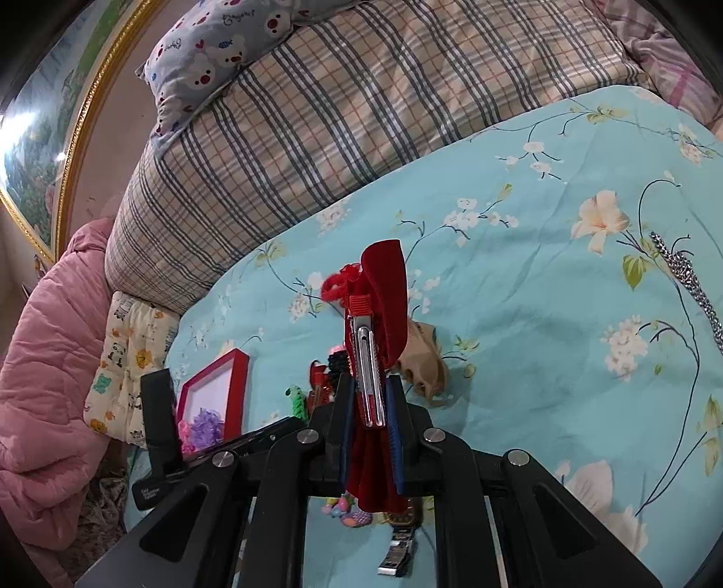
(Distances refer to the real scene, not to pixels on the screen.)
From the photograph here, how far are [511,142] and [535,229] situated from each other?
0.529 ft

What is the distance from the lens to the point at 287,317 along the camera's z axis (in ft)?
1.333

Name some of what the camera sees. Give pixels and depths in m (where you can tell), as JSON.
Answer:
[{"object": "wristwatch", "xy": [400, 543], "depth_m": 0.144}, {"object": "silver chain", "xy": [691, 281]}, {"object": "red velvet bow", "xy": [384, 281], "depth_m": 0.117}]

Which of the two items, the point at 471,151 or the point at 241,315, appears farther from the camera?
the point at 241,315

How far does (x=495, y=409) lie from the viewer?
162 millimetres

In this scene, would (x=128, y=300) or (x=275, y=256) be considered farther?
(x=128, y=300)

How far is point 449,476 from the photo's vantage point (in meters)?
0.060

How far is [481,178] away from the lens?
0.274 metres

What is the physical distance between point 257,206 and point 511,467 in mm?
510

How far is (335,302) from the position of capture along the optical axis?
0.361m

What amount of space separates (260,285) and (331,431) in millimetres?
423

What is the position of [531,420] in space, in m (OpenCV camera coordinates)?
(0.101, 0.067, 0.140)

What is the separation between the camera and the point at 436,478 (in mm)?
64

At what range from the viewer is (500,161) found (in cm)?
26.7

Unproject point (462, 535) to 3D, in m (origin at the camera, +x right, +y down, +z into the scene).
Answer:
(0.020, 0.047, 0.042)

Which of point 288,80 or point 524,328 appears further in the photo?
point 288,80

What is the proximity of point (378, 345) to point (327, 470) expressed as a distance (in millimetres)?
64

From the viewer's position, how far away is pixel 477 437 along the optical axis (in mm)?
160
